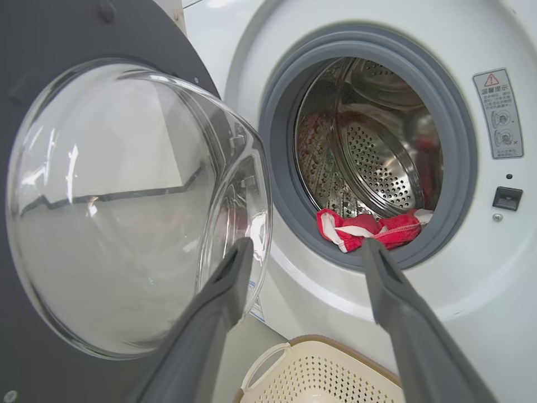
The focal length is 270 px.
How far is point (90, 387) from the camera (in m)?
0.213
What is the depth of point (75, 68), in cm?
19.7
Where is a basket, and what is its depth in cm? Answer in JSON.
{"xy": [323, 373], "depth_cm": 55.6}
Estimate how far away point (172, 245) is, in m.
0.253
